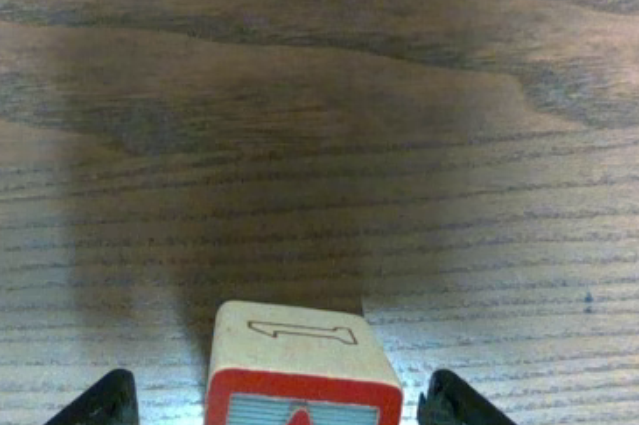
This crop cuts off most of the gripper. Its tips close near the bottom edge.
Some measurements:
How far do the fingertips need to slide left or right to match up with the block at (303, 397)?
=> right by 0.005 metres
vertical gripper-frame offset to the block at (303, 397)?
=> up by 0.009 metres
